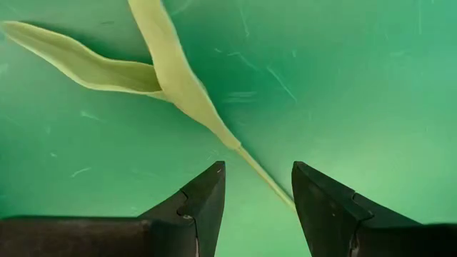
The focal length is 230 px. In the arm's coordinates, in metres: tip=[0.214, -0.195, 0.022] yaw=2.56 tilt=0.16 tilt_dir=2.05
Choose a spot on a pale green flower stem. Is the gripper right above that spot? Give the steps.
Pale green flower stem: pixel (267, 179)
Where the gripper would land: (238, 135)
Error right in the image ≈ 0.020 m
Error up in the image ≈ -0.035 m
Image right, in the arm's axes = (cos(yaw), sin(yaw)) = (cos(2.56), sin(2.56)) = (-0.836, 0.549)
Image up, in the arm's axes = (-sin(yaw), cos(yaw)) = (-0.549, -0.836)
Move = error right × image right + error up × image up = 0.020 × (-0.836, 0.549) + (-0.035) × (-0.549, -0.836) = (0.002, 0.040) m
New position = tip + move = (0.214, -0.195) + (0.002, 0.040) = (0.216, -0.155) m
Length of the move = √(0.002² + 0.040²) = 0.040 m
Lined up (within 0.02 m)? 0.040 ≥ 0.02, so no
